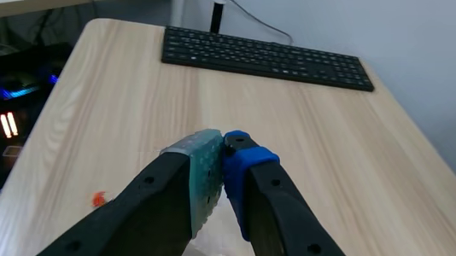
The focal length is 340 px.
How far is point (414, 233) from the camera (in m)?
0.405
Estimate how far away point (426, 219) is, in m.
0.428
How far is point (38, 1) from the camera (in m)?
0.634
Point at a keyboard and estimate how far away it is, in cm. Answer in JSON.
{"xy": [185, 46], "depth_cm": 60.1}
